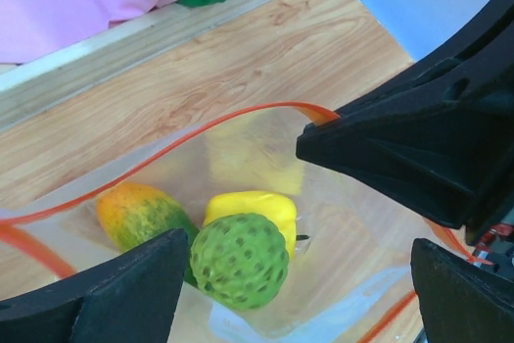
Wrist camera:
To bring the tool in line with the yellow pepper at pixel x=277, y=207, nudge it left.
From the fingertips, the distance to the bag at pixel x=347, y=285 comes to 29.8cm.
To reach the green bumpy toy fruit at pixel x=240, y=258, the hand has to go left.
